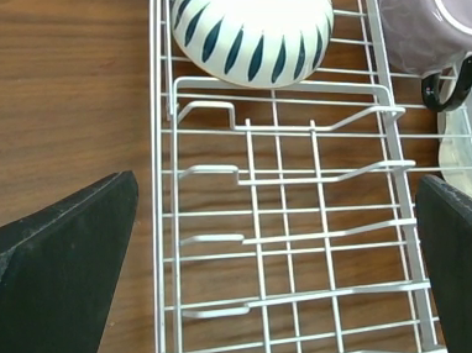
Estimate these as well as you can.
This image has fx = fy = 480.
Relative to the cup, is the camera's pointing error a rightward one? No.
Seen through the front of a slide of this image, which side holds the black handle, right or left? Right.
